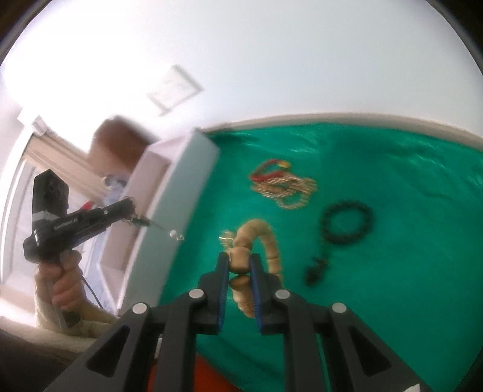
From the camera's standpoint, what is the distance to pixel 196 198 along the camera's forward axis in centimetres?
44.3

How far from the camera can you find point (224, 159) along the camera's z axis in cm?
45.9

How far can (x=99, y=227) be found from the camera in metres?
0.224

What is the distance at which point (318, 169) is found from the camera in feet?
0.965

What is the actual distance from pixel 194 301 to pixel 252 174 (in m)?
0.324

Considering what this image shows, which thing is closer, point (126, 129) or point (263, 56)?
point (263, 56)

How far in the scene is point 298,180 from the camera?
0.982 feet

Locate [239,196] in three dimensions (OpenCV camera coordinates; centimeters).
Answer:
(0.2, -2.6, 37.6)

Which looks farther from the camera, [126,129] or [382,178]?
[126,129]

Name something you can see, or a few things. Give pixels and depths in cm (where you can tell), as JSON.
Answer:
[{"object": "box wall", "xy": [181, 192], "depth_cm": 40.9}, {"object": "black bead bracelet", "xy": [347, 222]}, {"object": "tan wooden bead bracelet", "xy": [265, 241]}, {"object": "pearl", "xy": [173, 232]}]

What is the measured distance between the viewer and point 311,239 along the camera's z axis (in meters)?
0.256

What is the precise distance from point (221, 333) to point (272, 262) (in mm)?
222

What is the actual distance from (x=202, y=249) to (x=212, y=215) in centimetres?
7.5

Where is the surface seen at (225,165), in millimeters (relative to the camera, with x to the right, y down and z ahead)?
(-31, -105, 445)

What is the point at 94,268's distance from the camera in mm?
1633

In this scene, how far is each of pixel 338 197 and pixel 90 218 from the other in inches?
13.47

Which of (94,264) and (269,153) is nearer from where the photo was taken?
(269,153)

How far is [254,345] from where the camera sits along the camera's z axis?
22.6 centimetres
